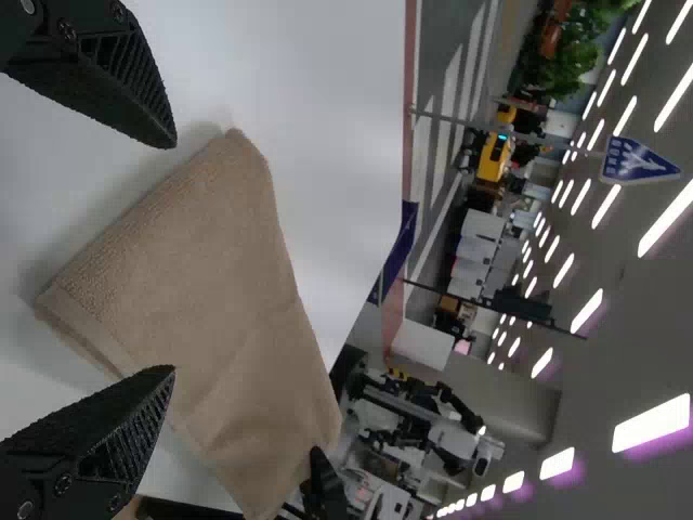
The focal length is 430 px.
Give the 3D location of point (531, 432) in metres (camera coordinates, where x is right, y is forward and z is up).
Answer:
(2.636, 6.004, -2.520)

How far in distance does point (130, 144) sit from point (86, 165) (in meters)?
0.03

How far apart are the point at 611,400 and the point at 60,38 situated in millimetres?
5581

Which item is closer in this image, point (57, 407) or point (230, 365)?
point (57, 407)

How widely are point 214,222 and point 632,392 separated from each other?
16.541ft

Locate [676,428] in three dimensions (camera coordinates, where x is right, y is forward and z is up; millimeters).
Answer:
(2510, 3198, -1312)

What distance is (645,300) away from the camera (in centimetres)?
459.6

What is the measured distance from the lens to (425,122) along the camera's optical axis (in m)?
4.27

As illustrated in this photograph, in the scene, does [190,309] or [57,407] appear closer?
[57,407]

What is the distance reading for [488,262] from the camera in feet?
29.22

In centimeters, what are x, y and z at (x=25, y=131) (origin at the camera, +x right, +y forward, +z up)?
(-14.5, 19.1, 5.6)

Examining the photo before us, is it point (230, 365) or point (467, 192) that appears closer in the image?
point (230, 365)

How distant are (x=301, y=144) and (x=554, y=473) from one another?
6.40 metres

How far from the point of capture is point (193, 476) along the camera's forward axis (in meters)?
0.43

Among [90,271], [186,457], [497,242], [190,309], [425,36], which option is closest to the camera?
[90,271]

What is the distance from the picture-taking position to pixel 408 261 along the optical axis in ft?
19.55

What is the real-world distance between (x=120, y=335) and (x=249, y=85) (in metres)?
0.20

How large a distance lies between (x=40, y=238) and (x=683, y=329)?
4663mm

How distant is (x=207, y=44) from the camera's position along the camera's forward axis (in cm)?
27.4

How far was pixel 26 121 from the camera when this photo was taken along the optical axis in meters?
0.19

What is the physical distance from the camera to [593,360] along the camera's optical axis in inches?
214.72

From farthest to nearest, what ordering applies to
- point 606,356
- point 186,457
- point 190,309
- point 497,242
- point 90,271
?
1. point 497,242
2. point 606,356
3. point 186,457
4. point 190,309
5. point 90,271

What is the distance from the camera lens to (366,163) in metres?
0.60
